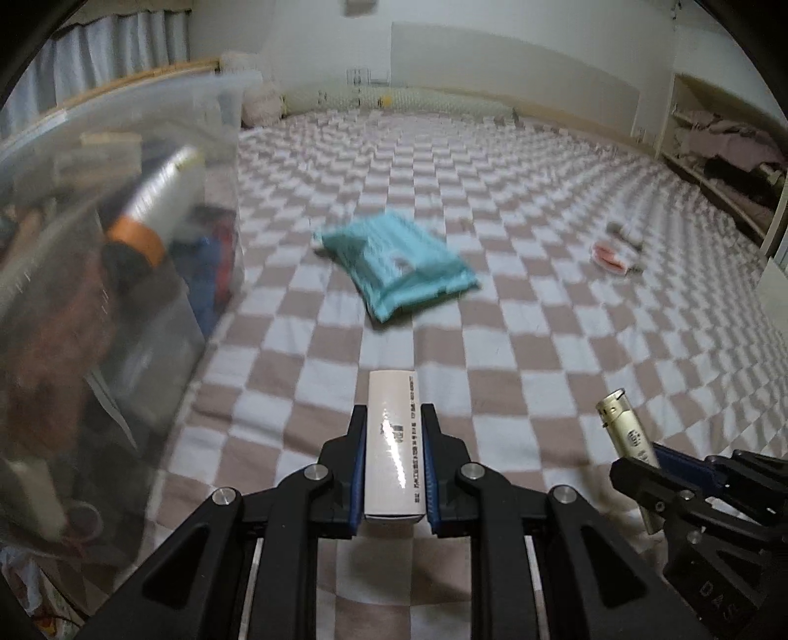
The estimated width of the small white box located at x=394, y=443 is 1.9 centimeters.
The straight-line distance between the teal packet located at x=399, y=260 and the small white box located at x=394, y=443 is 17.2 centimeters.
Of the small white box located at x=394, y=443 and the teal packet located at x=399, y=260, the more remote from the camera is the teal packet.
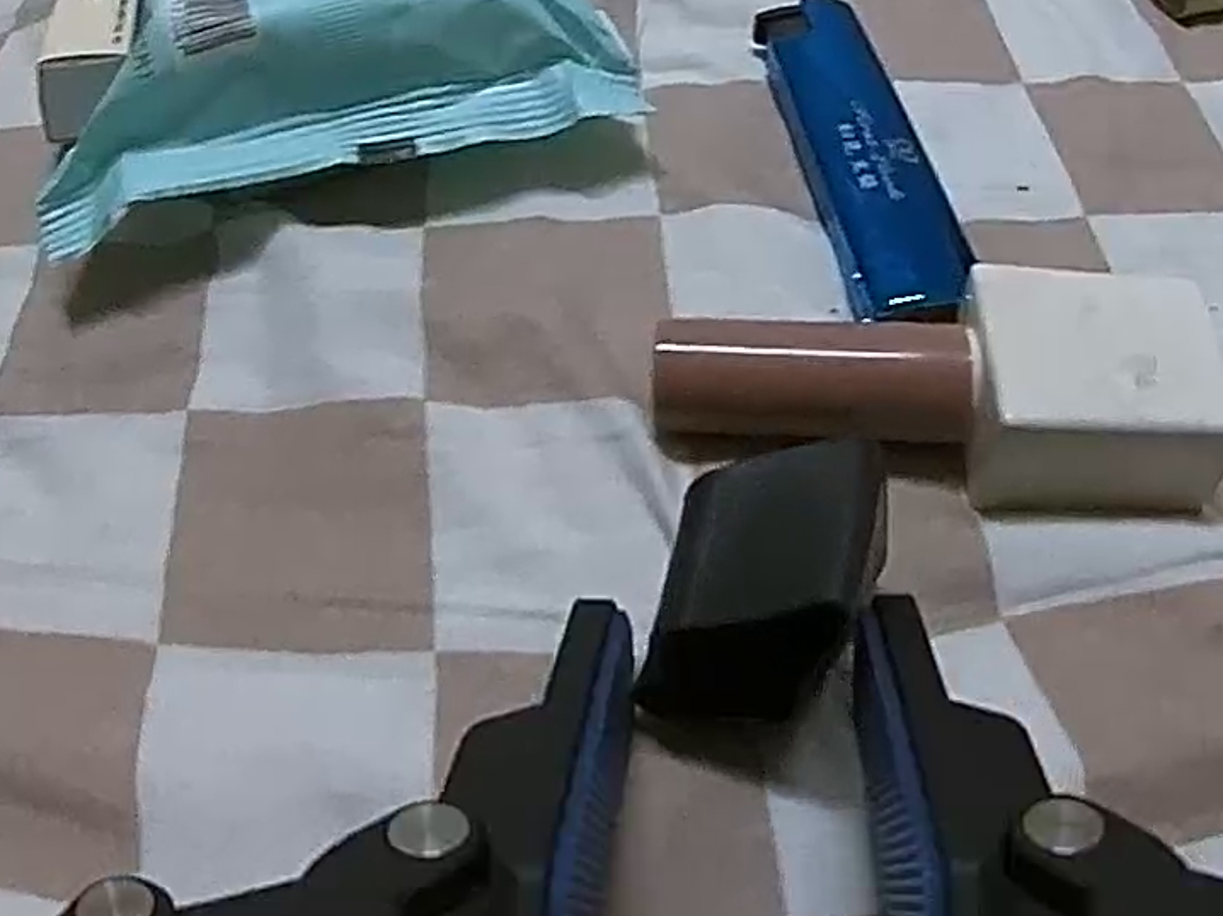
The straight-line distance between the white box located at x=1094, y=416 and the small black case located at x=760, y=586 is 5.4 centimeters.
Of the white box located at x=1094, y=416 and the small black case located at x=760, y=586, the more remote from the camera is the white box.
